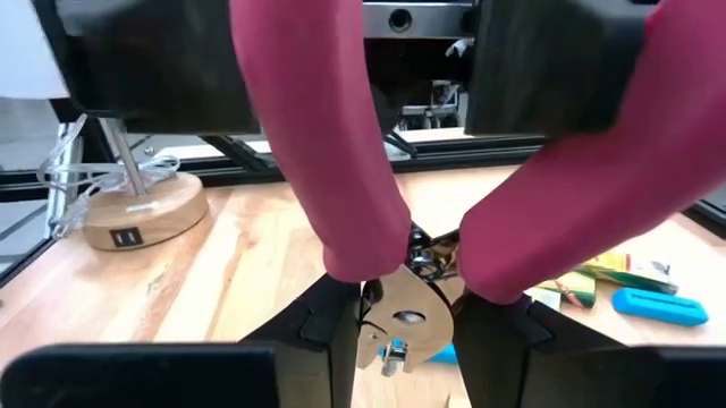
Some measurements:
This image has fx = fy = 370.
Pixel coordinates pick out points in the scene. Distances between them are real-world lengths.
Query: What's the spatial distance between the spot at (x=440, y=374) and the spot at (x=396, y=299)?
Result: Roughly 190 millimetres
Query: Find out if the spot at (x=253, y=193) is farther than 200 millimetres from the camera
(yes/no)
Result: Yes
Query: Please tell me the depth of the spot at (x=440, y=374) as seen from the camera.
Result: Roughly 251 millimetres
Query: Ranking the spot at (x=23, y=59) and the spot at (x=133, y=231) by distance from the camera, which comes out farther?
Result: The spot at (x=133, y=231)
